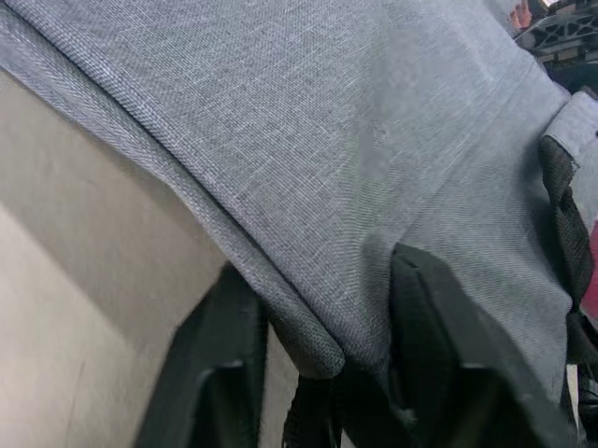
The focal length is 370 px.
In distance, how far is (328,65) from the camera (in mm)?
96

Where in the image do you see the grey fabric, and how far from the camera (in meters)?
[281,122], 0.082 meters

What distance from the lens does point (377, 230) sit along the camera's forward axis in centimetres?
8.9

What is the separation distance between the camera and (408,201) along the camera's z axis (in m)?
0.102

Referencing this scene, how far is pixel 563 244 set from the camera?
0.121 meters

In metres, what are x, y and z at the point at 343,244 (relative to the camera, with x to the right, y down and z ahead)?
(0.009, 0.005, 0.079)

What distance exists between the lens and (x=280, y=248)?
0.237 ft

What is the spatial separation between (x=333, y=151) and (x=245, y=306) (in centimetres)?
4.1

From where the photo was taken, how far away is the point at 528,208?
0.128 m

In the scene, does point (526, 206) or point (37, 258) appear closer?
point (37, 258)

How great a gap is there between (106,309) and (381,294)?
2.71 inches

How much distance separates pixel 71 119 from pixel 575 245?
0.535 feet

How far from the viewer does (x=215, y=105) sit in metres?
0.077

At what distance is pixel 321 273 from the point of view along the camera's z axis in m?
0.075

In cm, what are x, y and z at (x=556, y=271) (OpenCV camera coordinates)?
(8.7, 1.7, 12.3)

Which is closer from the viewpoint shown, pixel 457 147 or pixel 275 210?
pixel 275 210

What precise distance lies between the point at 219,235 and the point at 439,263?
0.047m
